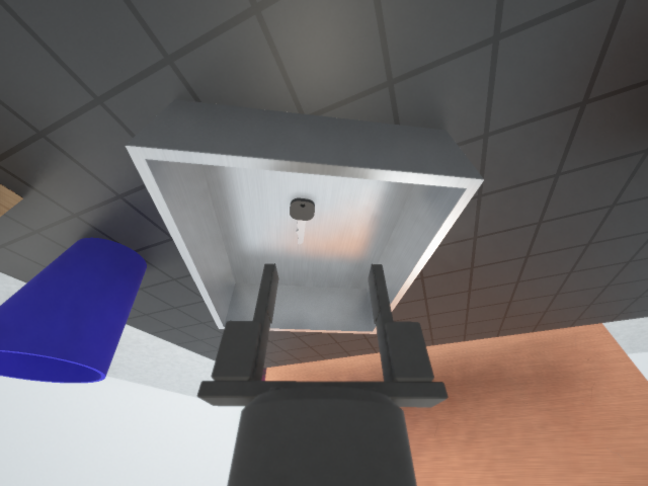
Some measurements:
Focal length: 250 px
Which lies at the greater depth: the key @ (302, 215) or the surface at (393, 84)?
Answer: the key @ (302, 215)
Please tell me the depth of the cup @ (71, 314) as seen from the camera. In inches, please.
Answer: about 7.4 inches
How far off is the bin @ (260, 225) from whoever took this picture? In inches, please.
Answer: about 8.7 inches
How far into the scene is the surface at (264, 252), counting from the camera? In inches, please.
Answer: about 9.9 inches
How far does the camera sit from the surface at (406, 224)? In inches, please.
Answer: about 7.9 inches
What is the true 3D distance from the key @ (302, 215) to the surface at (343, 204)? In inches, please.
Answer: about 1.4 inches
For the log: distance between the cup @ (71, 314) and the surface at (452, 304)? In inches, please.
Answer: about 16.0 inches
